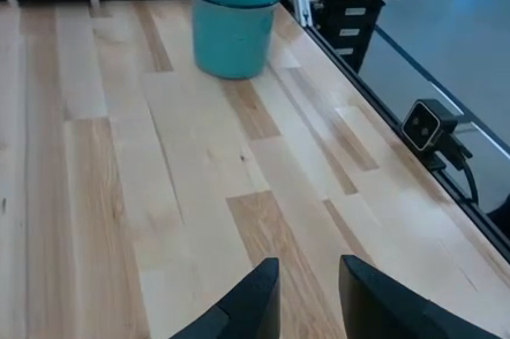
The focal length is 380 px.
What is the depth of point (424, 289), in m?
0.316
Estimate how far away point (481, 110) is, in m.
2.078
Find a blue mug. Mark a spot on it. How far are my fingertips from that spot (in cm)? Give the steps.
Where the fingertips would meet: pixel (308, 273), depth ≈ 11.0 cm
Blue mug: pixel (232, 29), depth ≈ 42.8 cm
Forward = object depth - fingertip depth = 42.8 - 11.0 = 31.8 cm
Right of the fingertips ≈ -5.8 cm
Down from the fingertips ≈ -22.5 cm
Total distance = sqrt(forward^2 + right^2 + down^2) = sqrt(31.8^2 + (-5.8)^2 + (-22.5)^2) = 39.4 cm
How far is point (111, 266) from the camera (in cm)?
28.7
